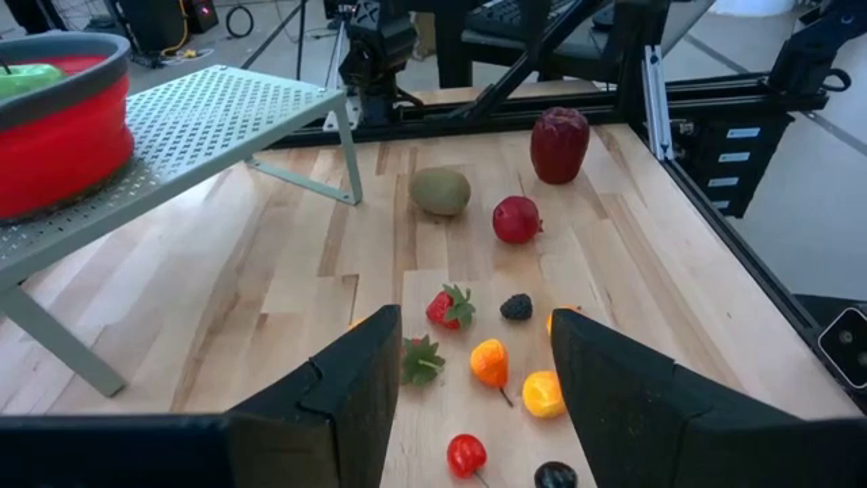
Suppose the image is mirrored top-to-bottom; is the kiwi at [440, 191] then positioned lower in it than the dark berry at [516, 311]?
yes
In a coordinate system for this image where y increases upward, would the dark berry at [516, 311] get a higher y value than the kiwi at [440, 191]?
no
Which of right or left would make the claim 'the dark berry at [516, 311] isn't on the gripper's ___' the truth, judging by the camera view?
left
